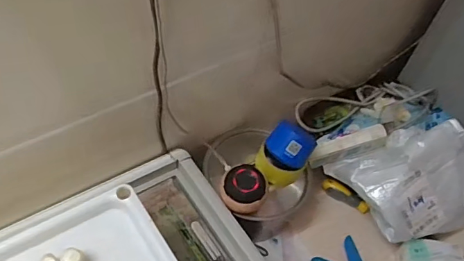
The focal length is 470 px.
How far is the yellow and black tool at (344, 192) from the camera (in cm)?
95.7
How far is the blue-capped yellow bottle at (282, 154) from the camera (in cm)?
82.0
